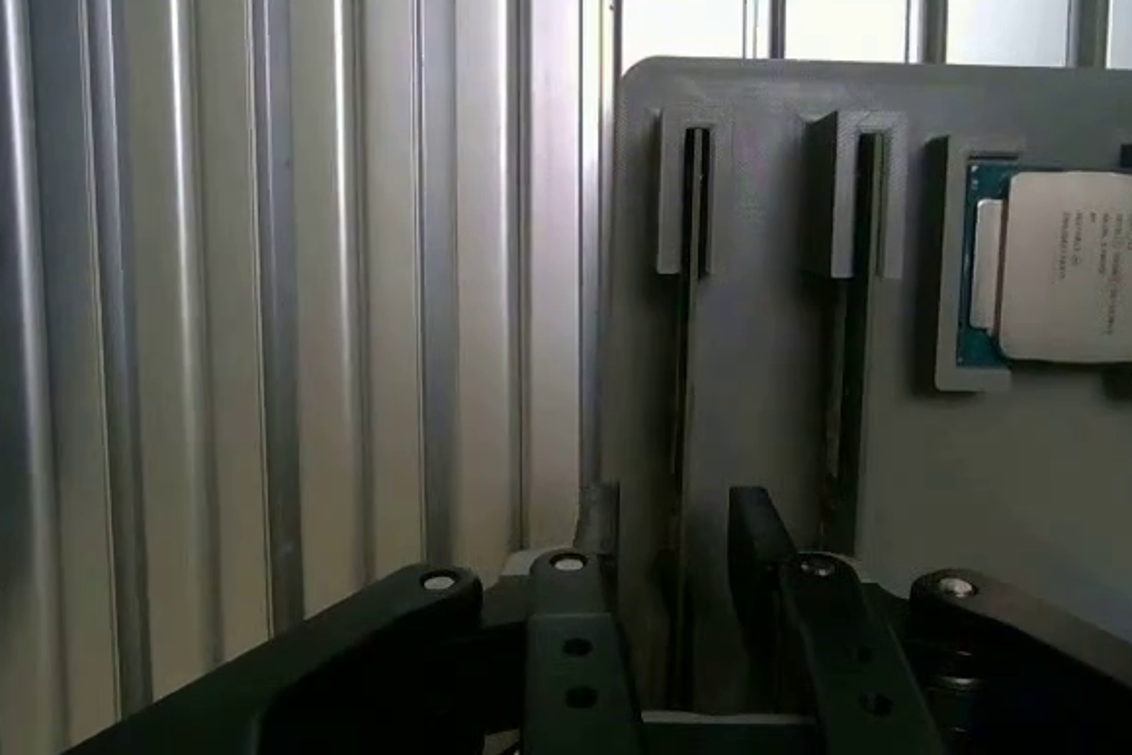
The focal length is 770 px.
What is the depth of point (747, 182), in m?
0.181
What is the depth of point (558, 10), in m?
0.187
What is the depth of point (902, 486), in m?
0.186
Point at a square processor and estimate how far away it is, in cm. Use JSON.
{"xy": [1078, 257], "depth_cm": 16.8}
